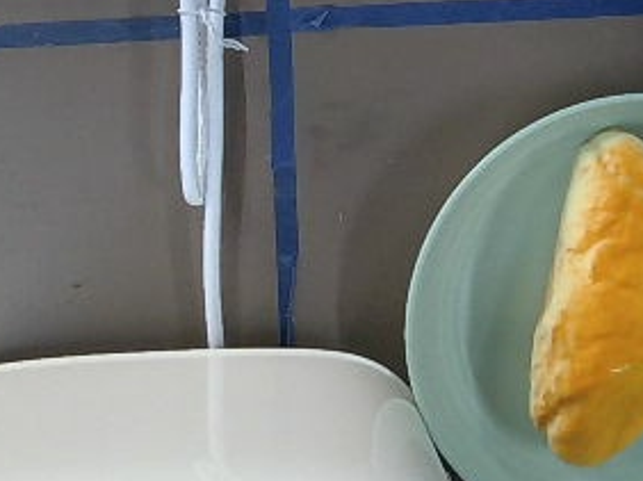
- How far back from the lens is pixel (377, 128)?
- Approx. 455 mm
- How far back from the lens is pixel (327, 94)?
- Approx. 451 mm
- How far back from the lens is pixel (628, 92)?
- Approx. 458 mm
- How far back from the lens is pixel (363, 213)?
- Approx. 462 mm
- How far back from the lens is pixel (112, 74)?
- Approx. 445 mm
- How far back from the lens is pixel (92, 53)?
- Approx. 443 mm
